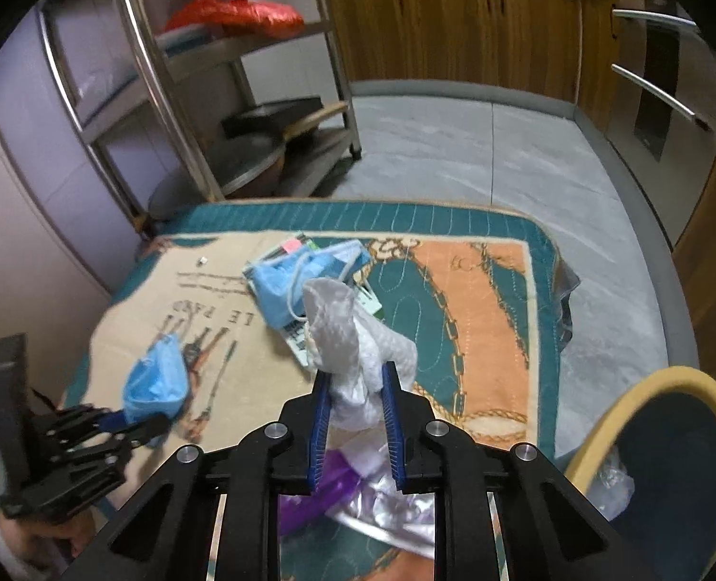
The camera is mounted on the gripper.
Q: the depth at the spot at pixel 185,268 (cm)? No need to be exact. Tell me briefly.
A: Roughly 31 centimeters.
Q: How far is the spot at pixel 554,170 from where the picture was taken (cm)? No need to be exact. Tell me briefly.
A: Approximately 71 centimeters.
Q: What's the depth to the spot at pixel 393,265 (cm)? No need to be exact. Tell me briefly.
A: Maybe 25 centimeters.
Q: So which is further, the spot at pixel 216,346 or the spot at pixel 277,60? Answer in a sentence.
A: The spot at pixel 277,60 is further away.
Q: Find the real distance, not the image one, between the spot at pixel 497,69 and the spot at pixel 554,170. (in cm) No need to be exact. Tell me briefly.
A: Looks like 71 centimeters.
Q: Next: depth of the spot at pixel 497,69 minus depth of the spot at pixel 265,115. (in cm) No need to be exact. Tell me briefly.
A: Something like 38 centimeters.
